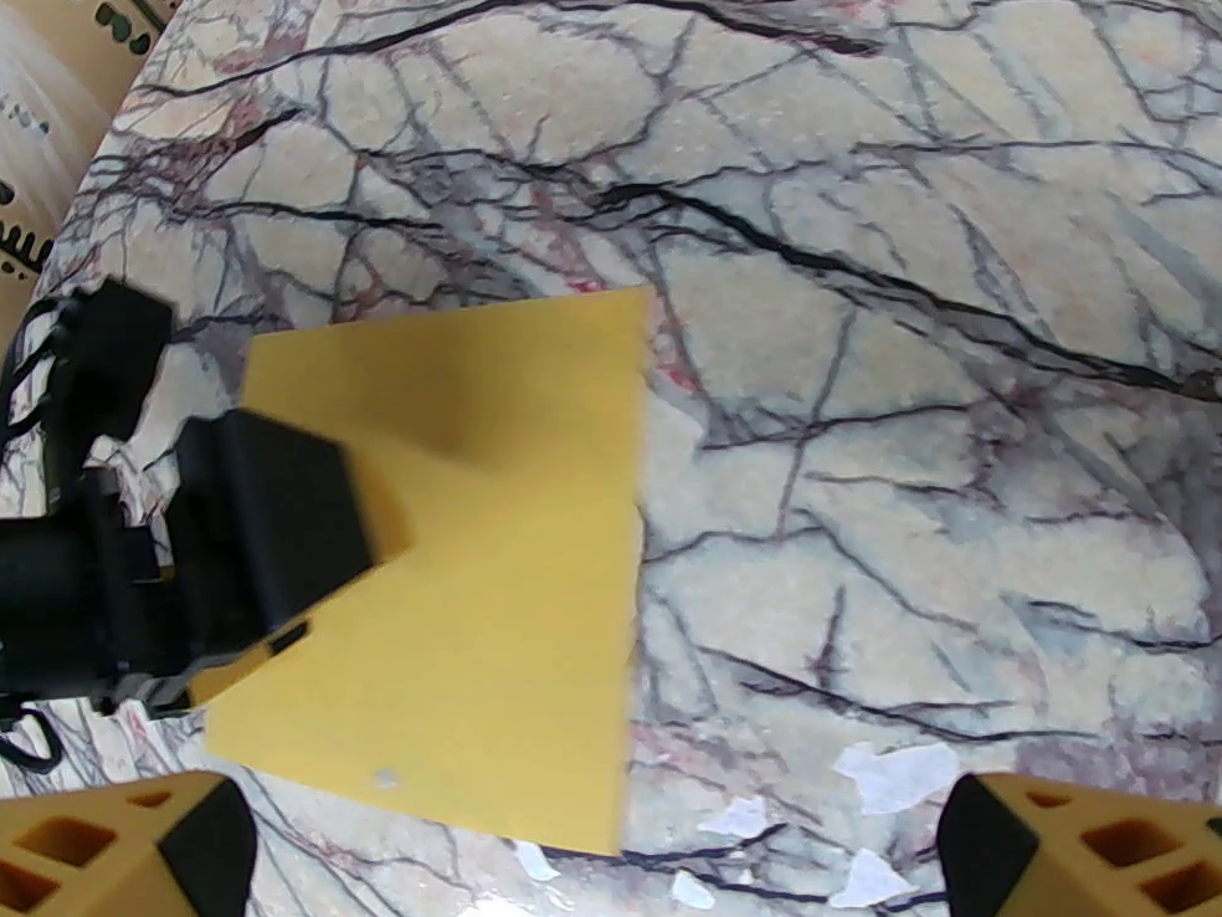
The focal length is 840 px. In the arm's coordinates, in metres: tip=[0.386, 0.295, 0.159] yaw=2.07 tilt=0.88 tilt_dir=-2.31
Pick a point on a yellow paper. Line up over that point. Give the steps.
Yellow paper: at (458, 685)
Spot straight below the gripper: (811, 686)
Gap right in the picture: about -0.122 m
Gap up in the picture: about -0.001 m
Picture right, in the arm's axes = (cos(yaw), sin(yaw)) = (cos(2.07), sin(2.07)) = (-0.479, 0.878)
Picture up, in the arm's axes = (-sin(yaw), cos(yaw)) = (-0.878, -0.479)
Move = gap right * picture right + gap up * picture up = -0.122 * (-0.479, 0.878) + (-0.001) * (-0.878, -0.479) = (0.059, -0.107) m
New position = tip + move = (0.386, 0.295) + (0.059, -0.107) = (0.445, 0.188) m
Length of the move = sqrt(0.059^2 + (-0.107)^2) = 0.122 m
Lined up to begin with (within 0.02 m)? 0.122 >= 0.02, so no
